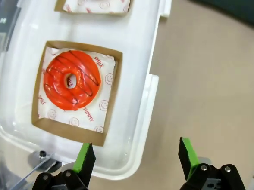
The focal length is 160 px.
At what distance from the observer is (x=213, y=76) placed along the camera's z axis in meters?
0.247

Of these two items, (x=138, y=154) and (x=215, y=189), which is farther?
(x=138, y=154)

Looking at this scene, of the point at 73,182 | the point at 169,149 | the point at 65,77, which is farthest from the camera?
the point at 169,149

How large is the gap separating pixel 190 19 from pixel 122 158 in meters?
0.274

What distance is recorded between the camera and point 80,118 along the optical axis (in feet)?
0.839

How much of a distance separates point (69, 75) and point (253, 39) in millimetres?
375

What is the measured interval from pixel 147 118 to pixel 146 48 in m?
0.111

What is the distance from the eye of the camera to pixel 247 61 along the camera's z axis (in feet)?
0.795

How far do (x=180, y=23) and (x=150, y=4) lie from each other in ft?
0.210

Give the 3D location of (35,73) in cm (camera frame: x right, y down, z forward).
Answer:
(-17.3, -4.2, 25.8)

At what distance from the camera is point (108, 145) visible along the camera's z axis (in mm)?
254

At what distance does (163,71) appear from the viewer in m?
0.251

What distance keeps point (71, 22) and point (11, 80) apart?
0.557ft

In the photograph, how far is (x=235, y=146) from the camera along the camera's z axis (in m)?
0.250

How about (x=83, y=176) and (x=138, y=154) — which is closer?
(x=83, y=176)

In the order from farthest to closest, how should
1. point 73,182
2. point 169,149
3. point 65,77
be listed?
point 169,149, point 65,77, point 73,182

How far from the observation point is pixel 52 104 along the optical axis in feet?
0.825

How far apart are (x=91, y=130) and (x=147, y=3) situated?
24.4 centimetres

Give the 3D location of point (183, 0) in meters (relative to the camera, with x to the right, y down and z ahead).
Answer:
(0.107, -0.178, 0.244)

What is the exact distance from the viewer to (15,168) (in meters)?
0.275

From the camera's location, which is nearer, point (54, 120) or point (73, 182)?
point (73, 182)

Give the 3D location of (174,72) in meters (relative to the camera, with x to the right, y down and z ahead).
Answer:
(0.080, -0.037, 0.250)

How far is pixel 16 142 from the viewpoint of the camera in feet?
0.796
